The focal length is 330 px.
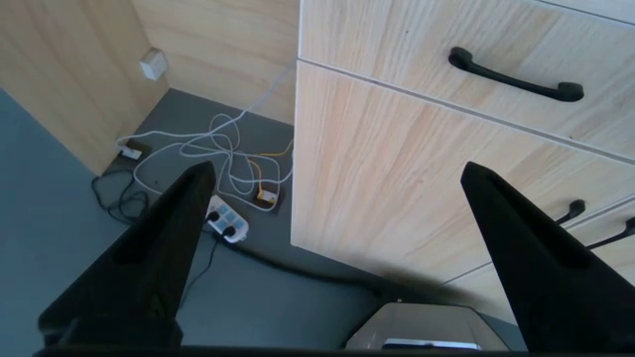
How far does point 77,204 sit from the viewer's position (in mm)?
977

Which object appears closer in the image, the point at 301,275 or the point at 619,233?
the point at 619,233

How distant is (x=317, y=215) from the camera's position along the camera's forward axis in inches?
28.63

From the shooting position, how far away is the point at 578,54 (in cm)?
28.3

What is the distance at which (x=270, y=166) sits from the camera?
1.109 m

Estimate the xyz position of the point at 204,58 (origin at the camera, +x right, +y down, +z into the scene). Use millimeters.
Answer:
(-354, -384, 1033)

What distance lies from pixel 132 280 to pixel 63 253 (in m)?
1.093

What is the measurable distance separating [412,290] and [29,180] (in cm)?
120.1

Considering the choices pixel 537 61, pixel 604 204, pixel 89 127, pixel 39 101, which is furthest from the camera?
pixel 89 127

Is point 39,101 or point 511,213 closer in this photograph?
point 511,213

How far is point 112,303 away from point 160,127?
3.859 feet

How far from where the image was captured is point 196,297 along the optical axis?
36.06 inches

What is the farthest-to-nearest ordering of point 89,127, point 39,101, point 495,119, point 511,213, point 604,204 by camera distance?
point 89,127
point 39,101
point 604,204
point 495,119
point 511,213

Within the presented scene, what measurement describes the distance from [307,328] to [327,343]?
0.071 meters

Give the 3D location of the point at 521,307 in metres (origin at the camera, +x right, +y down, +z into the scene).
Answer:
(0.059, 0.037, 0.094)

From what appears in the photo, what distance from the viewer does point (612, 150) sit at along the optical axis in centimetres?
35.3

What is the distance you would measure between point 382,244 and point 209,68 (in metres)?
0.780

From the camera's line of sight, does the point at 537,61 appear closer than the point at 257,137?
Yes

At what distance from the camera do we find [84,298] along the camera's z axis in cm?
7.0

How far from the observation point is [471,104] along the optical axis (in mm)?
364

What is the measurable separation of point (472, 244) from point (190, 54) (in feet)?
3.166

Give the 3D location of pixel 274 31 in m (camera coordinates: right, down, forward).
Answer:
(-0.115, -0.399, 0.879)

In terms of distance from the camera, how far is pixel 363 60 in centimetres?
36.1
